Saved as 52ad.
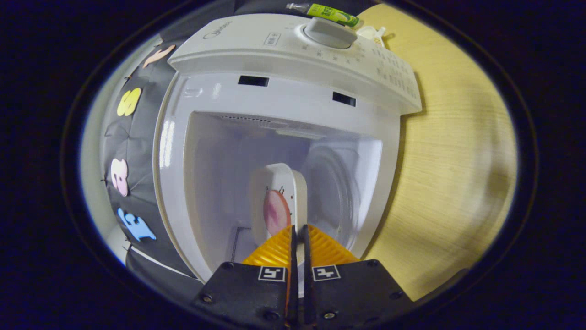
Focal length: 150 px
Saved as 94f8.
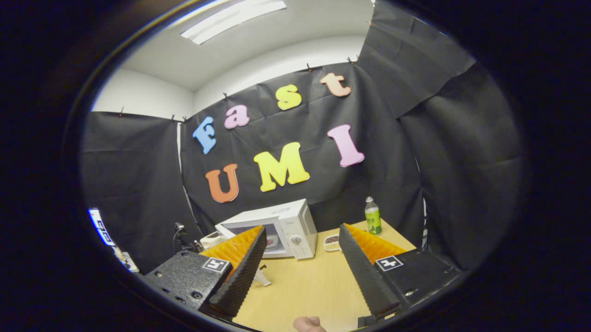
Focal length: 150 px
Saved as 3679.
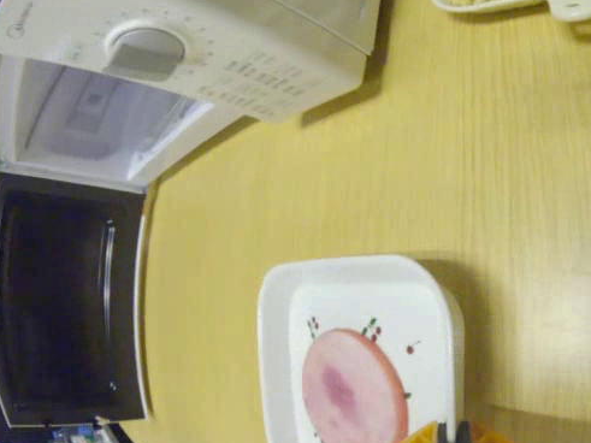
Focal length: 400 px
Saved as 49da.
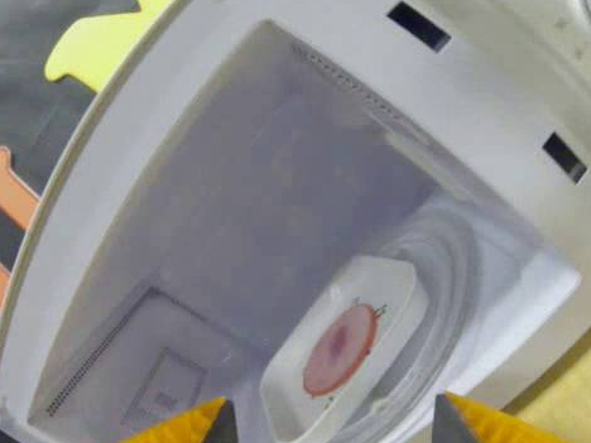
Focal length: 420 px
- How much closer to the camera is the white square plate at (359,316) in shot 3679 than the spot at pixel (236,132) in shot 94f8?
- 92.4 cm
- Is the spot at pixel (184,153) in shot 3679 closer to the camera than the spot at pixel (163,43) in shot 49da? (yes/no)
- no
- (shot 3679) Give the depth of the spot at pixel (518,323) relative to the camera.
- 13.8 cm
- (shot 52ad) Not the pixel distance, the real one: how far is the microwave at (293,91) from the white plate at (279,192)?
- 12.6 cm
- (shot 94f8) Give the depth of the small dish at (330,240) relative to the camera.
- 65.7 cm
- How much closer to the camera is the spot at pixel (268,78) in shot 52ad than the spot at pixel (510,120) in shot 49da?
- 3.6 cm
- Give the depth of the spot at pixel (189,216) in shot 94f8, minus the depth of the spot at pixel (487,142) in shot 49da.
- 90.4 cm
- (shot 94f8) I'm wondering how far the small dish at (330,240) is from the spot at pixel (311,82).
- 129.4 cm
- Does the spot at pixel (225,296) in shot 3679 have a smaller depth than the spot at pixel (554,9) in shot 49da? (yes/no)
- no
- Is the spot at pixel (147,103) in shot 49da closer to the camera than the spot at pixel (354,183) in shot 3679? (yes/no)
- yes
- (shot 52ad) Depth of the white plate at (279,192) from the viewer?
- 17.5 cm
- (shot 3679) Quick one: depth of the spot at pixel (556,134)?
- 14.3 cm
